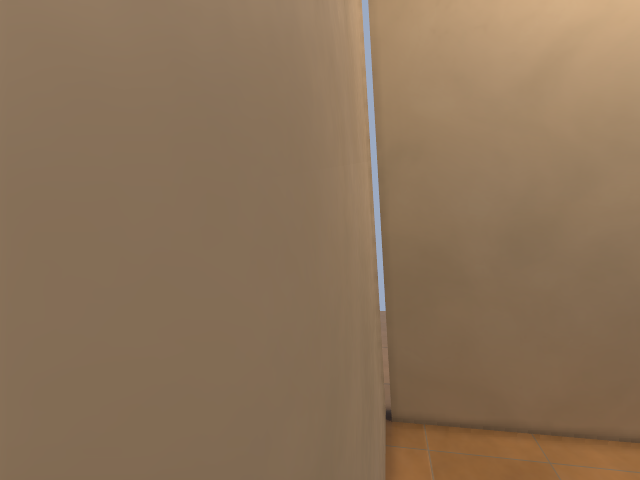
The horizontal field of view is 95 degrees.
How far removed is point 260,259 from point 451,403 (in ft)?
3.40

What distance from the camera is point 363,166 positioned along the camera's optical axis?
56.8cm

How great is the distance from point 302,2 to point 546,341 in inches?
39.66

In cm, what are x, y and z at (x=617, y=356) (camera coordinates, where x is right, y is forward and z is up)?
(79.9, 78.0, -31.3)

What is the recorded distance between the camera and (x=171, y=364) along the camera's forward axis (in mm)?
53

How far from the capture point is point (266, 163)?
101 millimetres

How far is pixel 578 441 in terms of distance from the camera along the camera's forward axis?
81.5cm

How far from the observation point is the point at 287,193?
0.395ft

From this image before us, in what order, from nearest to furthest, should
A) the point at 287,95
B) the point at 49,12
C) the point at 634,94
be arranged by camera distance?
the point at 49,12 → the point at 287,95 → the point at 634,94

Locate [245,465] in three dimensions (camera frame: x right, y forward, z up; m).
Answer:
(-0.020, 0.076, -0.059)

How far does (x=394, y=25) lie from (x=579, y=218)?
716 millimetres

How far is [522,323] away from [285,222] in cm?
95.0

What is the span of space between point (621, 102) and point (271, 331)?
3.412 ft

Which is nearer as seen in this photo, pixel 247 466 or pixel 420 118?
pixel 247 466

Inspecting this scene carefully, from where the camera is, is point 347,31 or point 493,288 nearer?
point 347,31

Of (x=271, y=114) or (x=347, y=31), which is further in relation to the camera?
(x=347, y=31)

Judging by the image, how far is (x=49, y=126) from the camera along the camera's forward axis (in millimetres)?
36

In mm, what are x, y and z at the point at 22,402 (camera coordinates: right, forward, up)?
(-32, 32, -18)

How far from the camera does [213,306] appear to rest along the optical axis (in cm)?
6.6

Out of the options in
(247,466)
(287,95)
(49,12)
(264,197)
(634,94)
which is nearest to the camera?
(49,12)

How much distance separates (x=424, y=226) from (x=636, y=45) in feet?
2.09

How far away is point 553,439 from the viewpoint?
82.8cm

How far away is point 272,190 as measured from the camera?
0.343 ft
